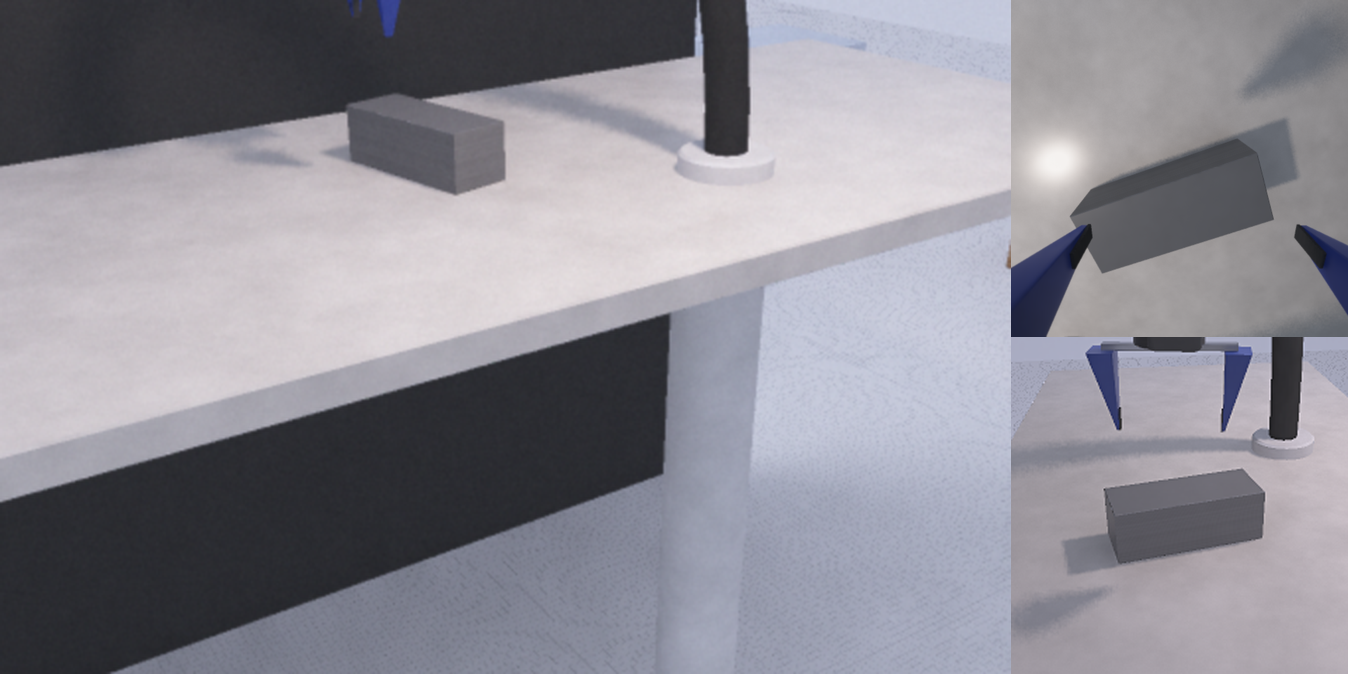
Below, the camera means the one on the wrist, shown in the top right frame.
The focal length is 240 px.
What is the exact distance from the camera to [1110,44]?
0.664 ft

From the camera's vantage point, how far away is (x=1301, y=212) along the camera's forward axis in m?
0.263

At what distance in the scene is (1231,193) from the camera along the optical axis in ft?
0.622

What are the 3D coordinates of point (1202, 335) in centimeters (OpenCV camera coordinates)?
(3.1, 22.3, 31.7)

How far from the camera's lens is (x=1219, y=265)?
0.281 metres

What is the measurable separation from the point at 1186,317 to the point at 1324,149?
0.260m

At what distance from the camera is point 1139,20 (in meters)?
0.198

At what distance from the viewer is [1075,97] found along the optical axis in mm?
215

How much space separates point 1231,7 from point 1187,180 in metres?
0.149

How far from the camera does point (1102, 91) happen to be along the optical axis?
21.4 cm

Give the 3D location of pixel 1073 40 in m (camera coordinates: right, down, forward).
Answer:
(-0.091, -0.108, 0.200)

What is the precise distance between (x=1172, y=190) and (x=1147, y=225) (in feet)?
0.125

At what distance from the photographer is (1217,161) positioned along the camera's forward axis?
0.193 m

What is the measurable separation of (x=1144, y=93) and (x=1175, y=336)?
0.310m

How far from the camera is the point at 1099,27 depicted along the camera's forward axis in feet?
0.650

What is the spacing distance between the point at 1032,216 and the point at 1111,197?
0.379ft

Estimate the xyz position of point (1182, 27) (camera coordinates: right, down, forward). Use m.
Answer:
(0.003, -0.119, 0.201)
